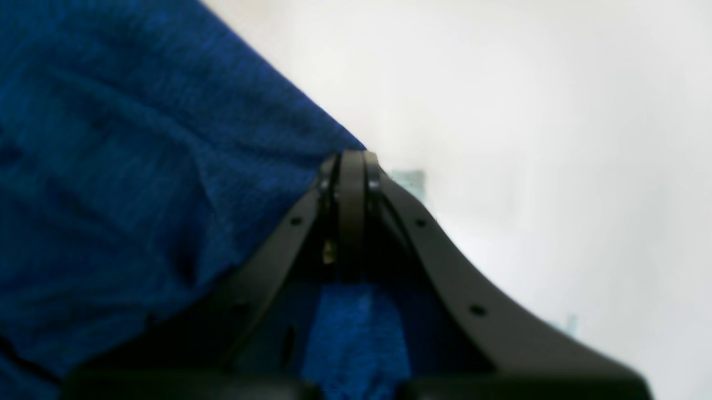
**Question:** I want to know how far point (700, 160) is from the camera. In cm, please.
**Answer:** 12.6

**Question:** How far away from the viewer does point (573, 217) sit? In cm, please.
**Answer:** 12.8

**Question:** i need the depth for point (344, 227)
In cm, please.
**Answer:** 9.2

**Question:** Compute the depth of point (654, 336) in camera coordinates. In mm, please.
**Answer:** 145

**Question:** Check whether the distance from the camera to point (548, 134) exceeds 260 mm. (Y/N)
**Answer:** N

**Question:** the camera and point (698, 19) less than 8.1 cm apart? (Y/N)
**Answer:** N

